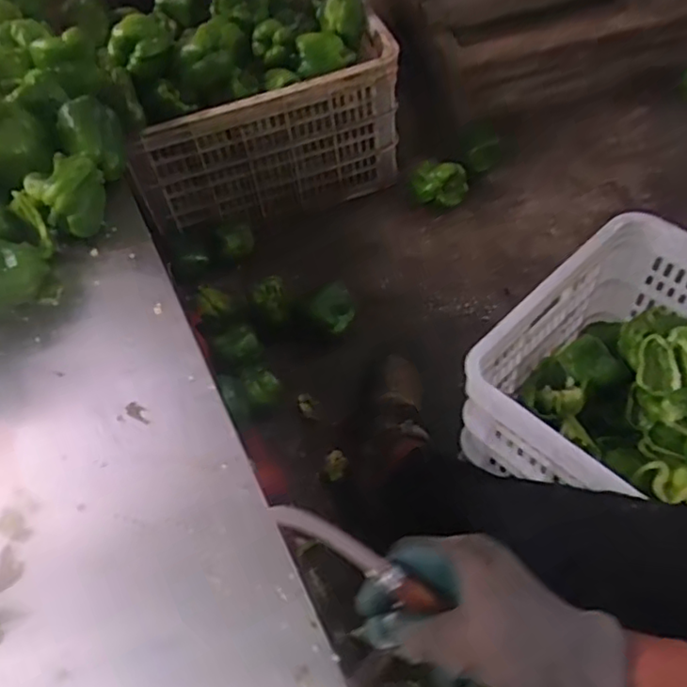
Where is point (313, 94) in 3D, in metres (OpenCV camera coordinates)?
(-0.052, -0.433, 1.116)

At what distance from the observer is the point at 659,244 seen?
855 millimetres

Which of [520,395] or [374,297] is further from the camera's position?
[374,297]

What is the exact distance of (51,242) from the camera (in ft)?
2.424

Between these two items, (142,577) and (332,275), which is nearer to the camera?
(142,577)

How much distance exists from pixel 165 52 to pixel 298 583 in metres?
0.865

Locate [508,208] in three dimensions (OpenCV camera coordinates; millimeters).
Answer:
(356, -291, 1382)

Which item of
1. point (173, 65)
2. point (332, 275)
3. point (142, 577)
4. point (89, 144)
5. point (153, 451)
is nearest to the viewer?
point (142, 577)

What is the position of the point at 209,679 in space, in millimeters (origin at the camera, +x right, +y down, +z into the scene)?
(-99, 249, 472)

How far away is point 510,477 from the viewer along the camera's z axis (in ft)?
2.731

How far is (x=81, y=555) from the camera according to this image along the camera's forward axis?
1.750ft

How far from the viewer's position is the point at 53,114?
2.642 ft

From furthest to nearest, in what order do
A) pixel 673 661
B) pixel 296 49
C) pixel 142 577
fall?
pixel 296 49
pixel 142 577
pixel 673 661

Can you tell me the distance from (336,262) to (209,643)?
1.028m

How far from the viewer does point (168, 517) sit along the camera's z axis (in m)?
0.548

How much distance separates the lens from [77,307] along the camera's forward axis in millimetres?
699

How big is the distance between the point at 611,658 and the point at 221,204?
3.501 ft

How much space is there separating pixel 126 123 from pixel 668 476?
939 millimetres

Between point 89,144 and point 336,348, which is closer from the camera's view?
point 89,144

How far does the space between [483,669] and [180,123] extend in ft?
3.189

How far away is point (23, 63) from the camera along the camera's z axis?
34.04 inches

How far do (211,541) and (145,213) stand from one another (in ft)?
2.647

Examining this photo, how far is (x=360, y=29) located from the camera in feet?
3.967
